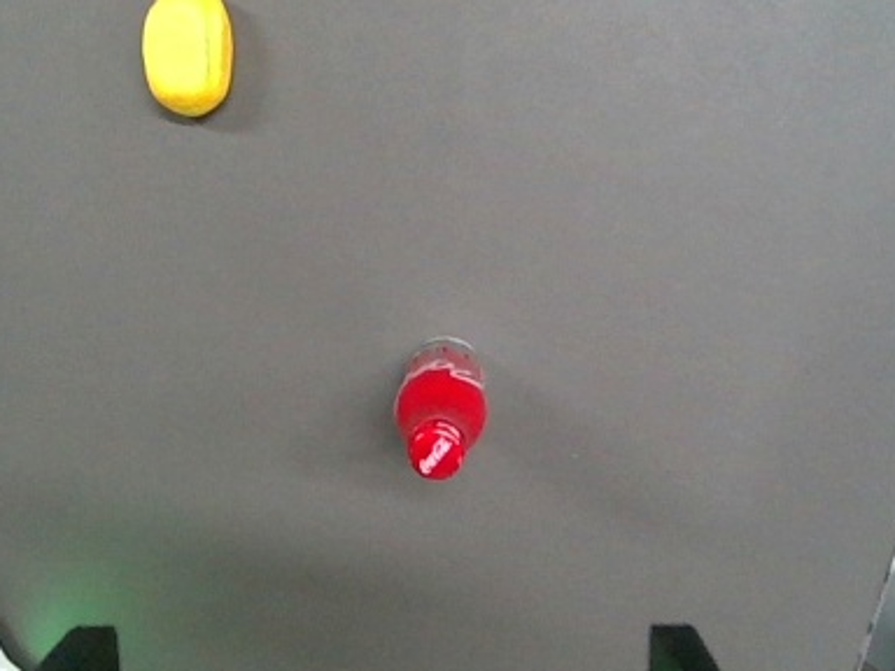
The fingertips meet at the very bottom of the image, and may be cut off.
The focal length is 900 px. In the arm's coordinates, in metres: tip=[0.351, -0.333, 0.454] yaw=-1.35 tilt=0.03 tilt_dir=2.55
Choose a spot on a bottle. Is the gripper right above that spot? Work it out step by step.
Bottle: pixel (444, 392)
Going straight down, the gripper lands at: (433, 313)
Error right in the picture ≈ 0.007 m
Error up in the picture ≈ -0.026 m
Picture right, in the arm's axes = (cos(yaw), sin(yaw)) = (cos(-1.35), sin(-1.35)) = (0.219, -0.976)
Picture up, in the arm's axes = (-sin(yaw), cos(yaw)) = (0.976, 0.219)
Move = error right × picture right + error up × picture up = 0.007 × (0.219, -0.976) + (-0.026) × (0.976, 0.219) = (-0.024, -0.013) m
Target = tip + move = (0.351, -0.333) + (-0.024, -0.013) = (0.327, -0.346) m
Distance to move = √((-0.024)² + (-0.013)²) = 0.027 m
Lined up (within 0.02 m)? 0.027 ≥ 0.02, so no
